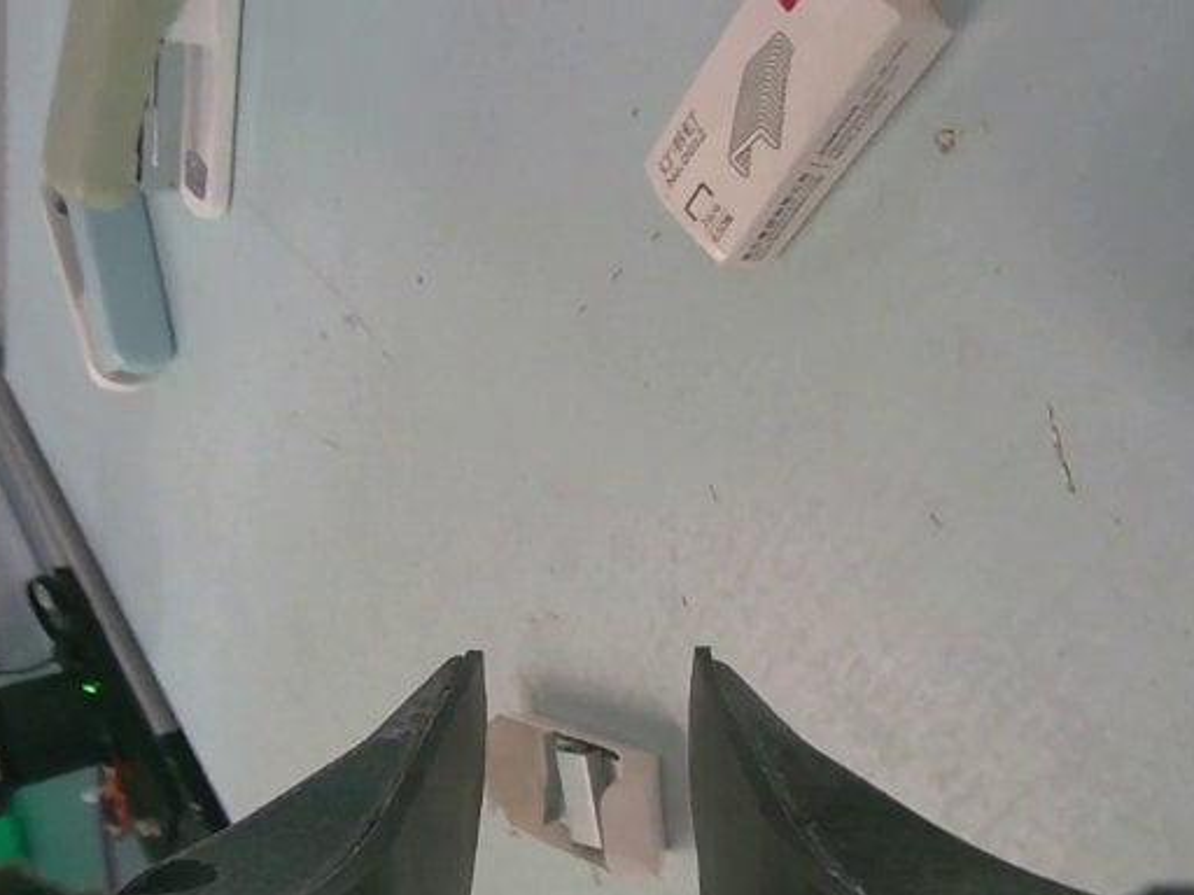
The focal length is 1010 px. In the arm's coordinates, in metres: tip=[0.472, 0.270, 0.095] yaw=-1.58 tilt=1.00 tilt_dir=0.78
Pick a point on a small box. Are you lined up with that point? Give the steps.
Small box: pixel (817, 64)
Spot straight below the gripper: (883, 576)
Gap right in the image ~ -0.006 m
Gap up in the image ~ 0.092 m
Image right, in the arm's axes = (cos(yaw), sin(yaw)) = (cos(-1.58), sin(-1.58)) = (-0.009, -1.000)
Image up, in the arm's axes = (-sin(yaw), cos(yaw)) = (1.000, -0.009)
Move = gap right * image right + gap up * image up = -0.006 * (-0.009, -1.000) + 0.092 * (1.000, -0.009) = (0.092, 0.005) m
Target = tip + move = (0.472, 0.270) + (0.092, 0.005) = (0.564, 0.275) m
Length of the move = sqrt(0.092**2 + 0.005**2) = 0.092 m
Lined up (within 0.02 m)? 0.092 >= 0.02, so no
